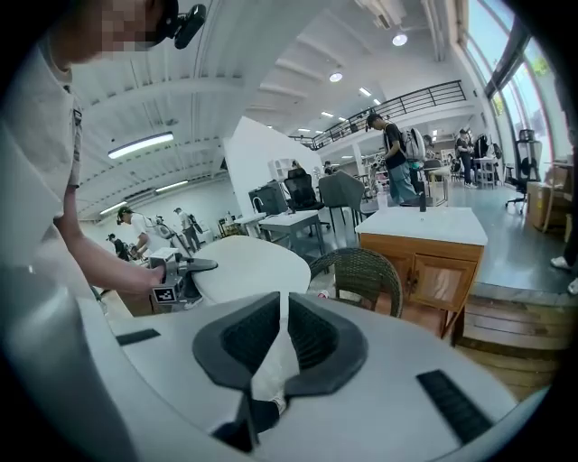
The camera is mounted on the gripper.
Estimate depth: the point at <241, 163>. Reply in plain English. The z-distance from the camera to the point at <241, 163> is 3.17 m.
If I'm looking through this camera, how far away is the point at <189, 129>? Reply in plain English. Measured from the camera, the point at <189, 129> is 2.09 m away.
Say the depth of the point at <269, 269>. Reply in plain English. The camera is separated from the point at <269, 269> by 0.38 m.
